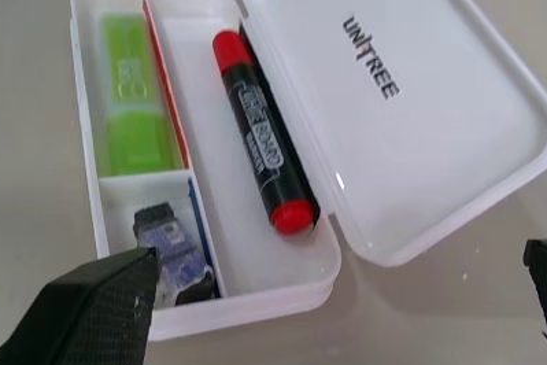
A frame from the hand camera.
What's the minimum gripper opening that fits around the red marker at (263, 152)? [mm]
19 mm
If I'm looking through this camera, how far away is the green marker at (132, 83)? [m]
0.249 m
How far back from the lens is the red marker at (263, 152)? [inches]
9.2 in
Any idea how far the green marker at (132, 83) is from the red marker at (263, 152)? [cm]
7.3 cm
